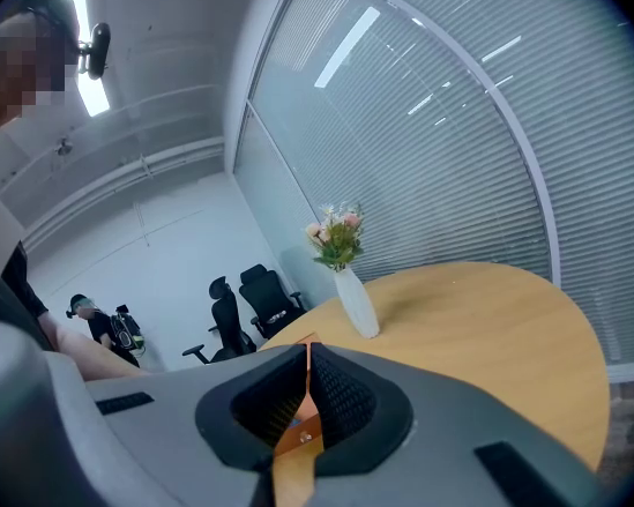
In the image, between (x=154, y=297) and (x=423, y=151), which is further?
(x=154, y=297)

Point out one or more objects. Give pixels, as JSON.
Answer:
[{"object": "person", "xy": [94, 317]}]

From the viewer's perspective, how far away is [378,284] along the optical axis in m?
0.805

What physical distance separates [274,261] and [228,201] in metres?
1.055

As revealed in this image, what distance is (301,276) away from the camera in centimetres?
180.4

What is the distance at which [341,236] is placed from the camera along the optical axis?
0.414 meters

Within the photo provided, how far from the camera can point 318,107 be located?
782 millimetres

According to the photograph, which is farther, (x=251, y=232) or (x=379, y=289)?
(x=251, y=232)

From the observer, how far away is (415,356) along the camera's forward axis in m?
0.312

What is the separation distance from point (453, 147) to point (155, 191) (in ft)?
9.805

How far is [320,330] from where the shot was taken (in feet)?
2.081

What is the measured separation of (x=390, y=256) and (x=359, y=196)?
1.174ft

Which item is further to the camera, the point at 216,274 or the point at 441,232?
the point at 216,274

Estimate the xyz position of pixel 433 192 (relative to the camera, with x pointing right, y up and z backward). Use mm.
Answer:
(455, 239, -596)

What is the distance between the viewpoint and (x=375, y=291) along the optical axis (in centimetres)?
74.0

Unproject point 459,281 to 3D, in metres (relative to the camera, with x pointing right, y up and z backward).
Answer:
(0.452, -0.085, -0.469)

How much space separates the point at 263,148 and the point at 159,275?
187.9 centimetres

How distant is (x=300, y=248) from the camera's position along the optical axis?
156.7 cm
